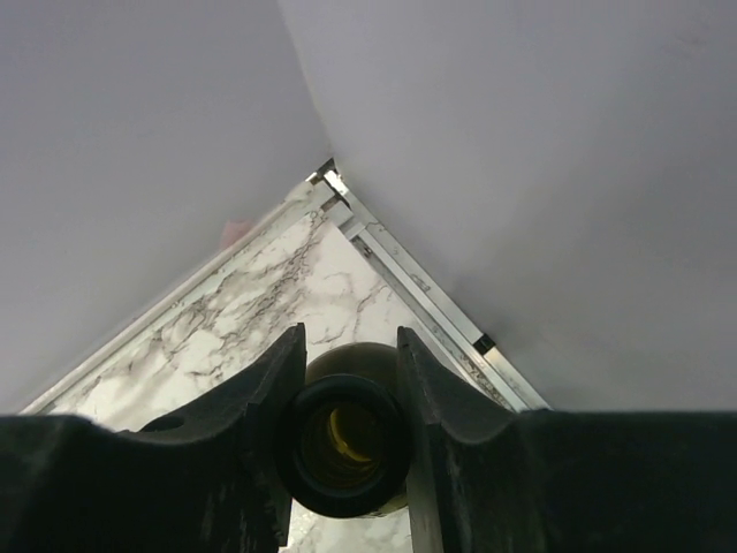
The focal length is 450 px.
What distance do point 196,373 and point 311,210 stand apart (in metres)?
0.184

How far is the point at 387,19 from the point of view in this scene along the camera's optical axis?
19.6cm

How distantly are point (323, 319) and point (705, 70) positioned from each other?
337mm

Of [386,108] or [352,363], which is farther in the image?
[386,108]

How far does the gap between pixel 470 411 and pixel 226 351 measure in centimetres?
36.1

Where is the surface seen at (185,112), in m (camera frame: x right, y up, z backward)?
(-0.123, 0.110, -0.295)

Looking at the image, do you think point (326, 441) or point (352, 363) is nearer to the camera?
point (326, 441)

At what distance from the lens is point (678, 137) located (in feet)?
0.392

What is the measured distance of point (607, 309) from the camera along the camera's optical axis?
0.701 ft

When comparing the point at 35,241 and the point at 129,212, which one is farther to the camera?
the point at 129,212

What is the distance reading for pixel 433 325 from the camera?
0.417 metres

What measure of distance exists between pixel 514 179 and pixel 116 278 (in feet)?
1.065

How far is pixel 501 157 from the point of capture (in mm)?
198

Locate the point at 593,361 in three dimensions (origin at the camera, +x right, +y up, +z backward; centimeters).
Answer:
(13.3, -4.9, -26.8)

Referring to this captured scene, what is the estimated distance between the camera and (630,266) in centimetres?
17.6

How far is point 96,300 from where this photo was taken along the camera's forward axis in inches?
14.69

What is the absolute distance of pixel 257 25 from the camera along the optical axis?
11.09 inches

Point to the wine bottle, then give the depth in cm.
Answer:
(346, 444), 11.1 cm
